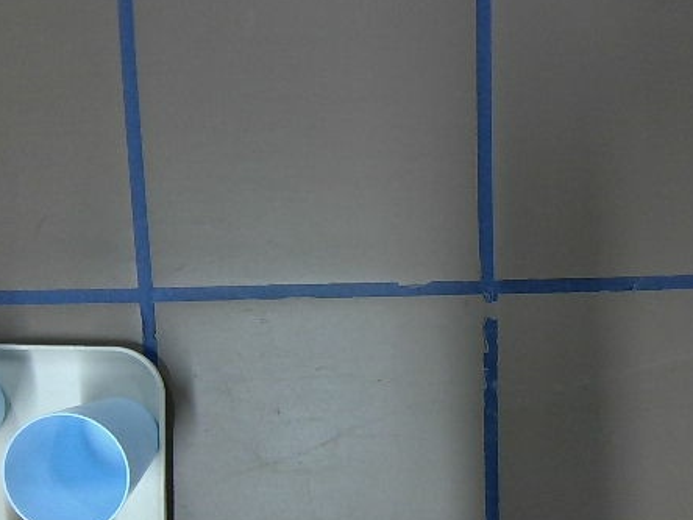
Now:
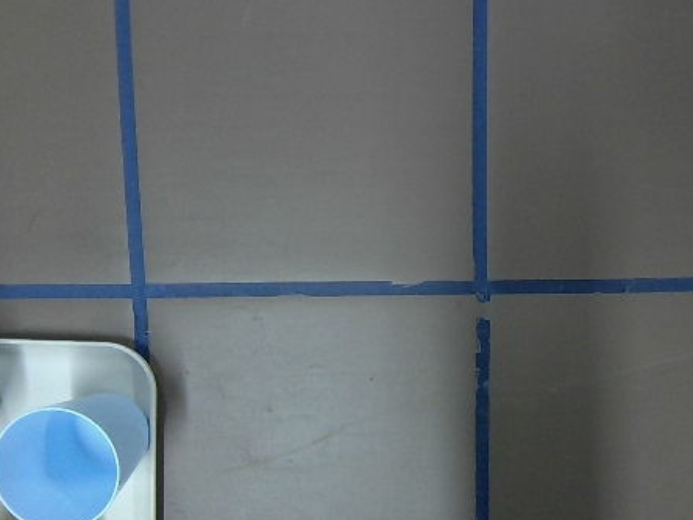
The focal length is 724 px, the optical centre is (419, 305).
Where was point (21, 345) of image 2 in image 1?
[29, 351]
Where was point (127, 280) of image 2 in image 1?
[134, 284]
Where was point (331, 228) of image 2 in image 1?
[337, 230]
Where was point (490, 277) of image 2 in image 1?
[497, 276]
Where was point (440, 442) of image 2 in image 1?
[449, 443]
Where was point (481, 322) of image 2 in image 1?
[488, 322]
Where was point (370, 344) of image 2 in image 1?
[378, 345]
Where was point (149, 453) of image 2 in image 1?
[158, 457]
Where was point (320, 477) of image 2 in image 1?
[329, 478]
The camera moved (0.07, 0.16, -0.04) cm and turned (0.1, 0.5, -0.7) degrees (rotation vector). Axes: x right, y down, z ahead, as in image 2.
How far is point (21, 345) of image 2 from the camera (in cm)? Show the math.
Same point in image 1: (29, 351)
Lens distortion: small
Without the rotation = (29, 351) rotated by (-0.1, -0.5, 0.7) degrees = (20, 348)
Parallax in y = 348 - 345 = 3 px, too small to triangulate
Estimated depth ≈ 50.4 cm
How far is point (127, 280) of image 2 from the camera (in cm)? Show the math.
Same point in image 1: (134, 284)
Lens distortion: small
Without the rotation = (134, 284) rotated by (-0.1, -0.5, 0.7) degrees = (127, 282)
Parallax in y = 282 - 280 = 2 px, too small to triangulate
Estimated depth ≈ 50.2 cm
